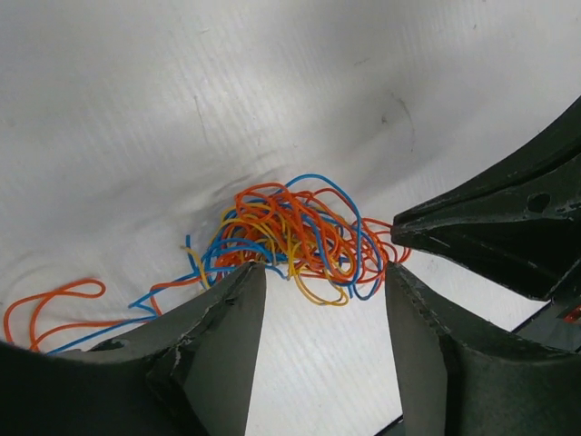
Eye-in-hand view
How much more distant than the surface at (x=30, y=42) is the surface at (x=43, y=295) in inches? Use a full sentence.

Subtracting the depth of the surface at (x=30, y=42) from that of the surface at (x=43, y=295) gives 1.1 inches.

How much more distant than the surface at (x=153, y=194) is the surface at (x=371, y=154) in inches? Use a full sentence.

Subtracting the depth of the surface at (x=153, y=194) from that of the surface at (x=371, y=154) gives 1.5 inches.

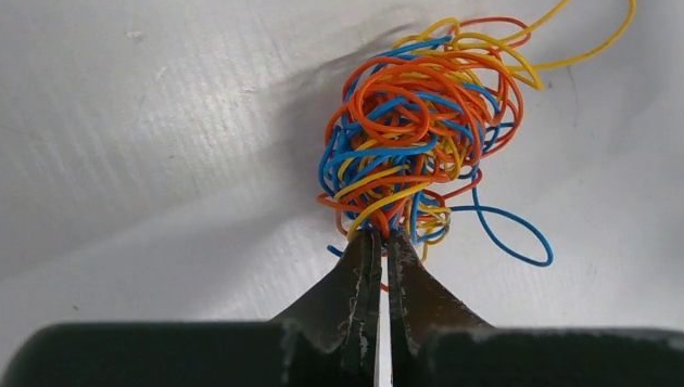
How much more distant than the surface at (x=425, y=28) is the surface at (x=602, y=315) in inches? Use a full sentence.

Subtracting the depth of the surface at (x=425, y=28) from that of the surface at (x=602, y=315) gives 3.6 inches.

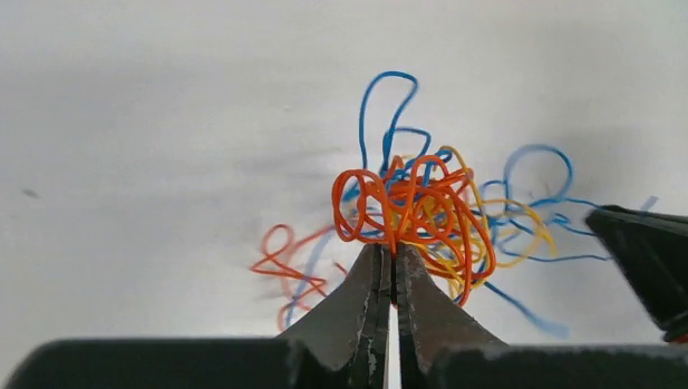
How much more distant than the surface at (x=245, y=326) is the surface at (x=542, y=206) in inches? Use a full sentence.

Subtracting the depth of the surface at (x=245, y=326) from that of the surface at (x=542, y=206) gives 2.3 inches.

